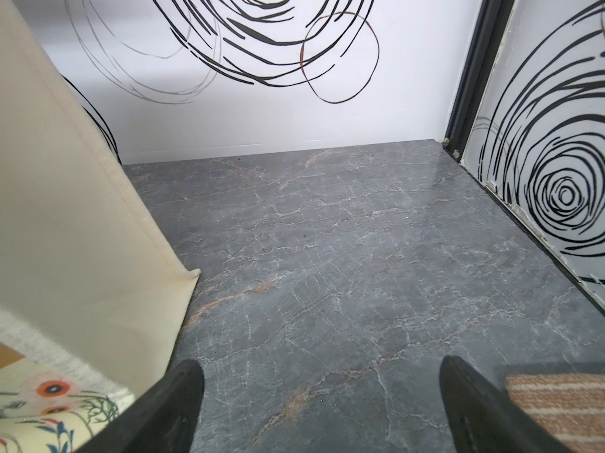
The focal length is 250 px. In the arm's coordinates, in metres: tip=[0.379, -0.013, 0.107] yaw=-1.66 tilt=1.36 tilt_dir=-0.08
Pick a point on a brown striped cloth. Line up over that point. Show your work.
Brown striped cloth: at (581, 417)
Going straight down, the gripper lands at: (329, 447)
Offset right in the picture ≈ 0.146 m
Offset up in the picture ≈ 0.008 m
Picture right, in the arm's axes = (cos(yaw), sin(yaw)) = (cos(-1.66), sin(-1.66)) = (-0.089, -0.996)
Picture up, in the arm's axes = (-sin(yaw), cos(yaw)) = (0.996, -0.089)
Move = offset right × picture right + offset up × picture up = 0.146 × (-0.089, -0.996) + 0.008 × (0.996, -0.089) = (-0.005, -0.146) m
New position = tip + move = (0.379, -0.013) + (-0.005, -0.146) = (0.374, -0.159) m
Distance to move = √((-0.005)² + (-0.146)²) = 0.146 m
Lined up before the move (within 0.02 m)? 0.146 ≥ 0.02, so no
